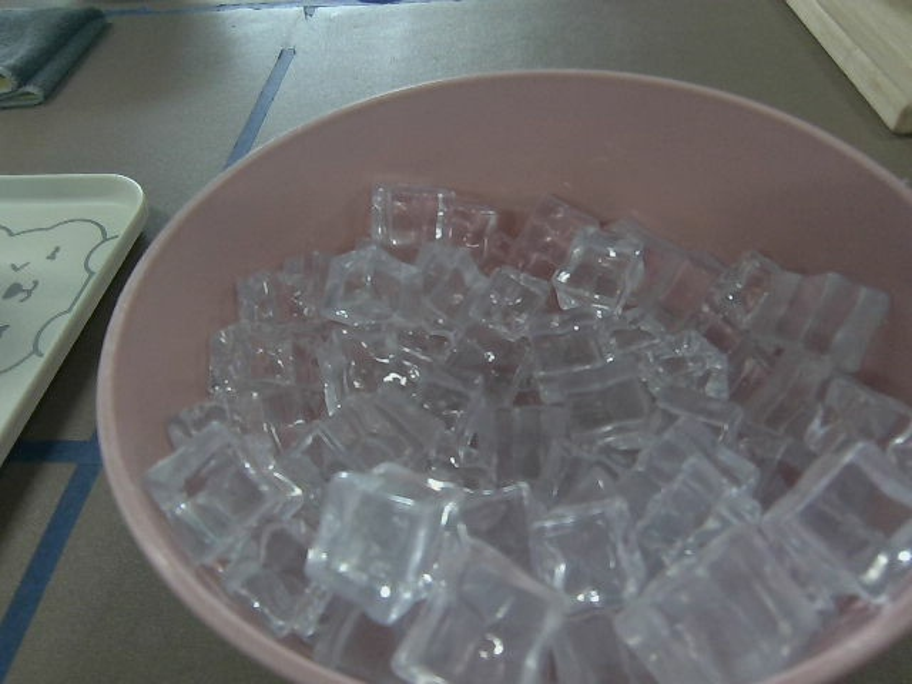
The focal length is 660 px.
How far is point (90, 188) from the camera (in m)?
0.351
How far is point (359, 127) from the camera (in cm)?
21.7
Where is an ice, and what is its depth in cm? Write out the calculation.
Pixel: (381, 535)
Edge pixels: (355, 604), (402, 468)
Size in pixels = sqrt((402 - 355)^2 + (604 - 468)^2) = 144 px
Actual size: about 3.1 cm
Distance = focal length * actual size / size in pixels = 660 * 3.1 / 144 = 14.2 cm
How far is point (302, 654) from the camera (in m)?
0.120
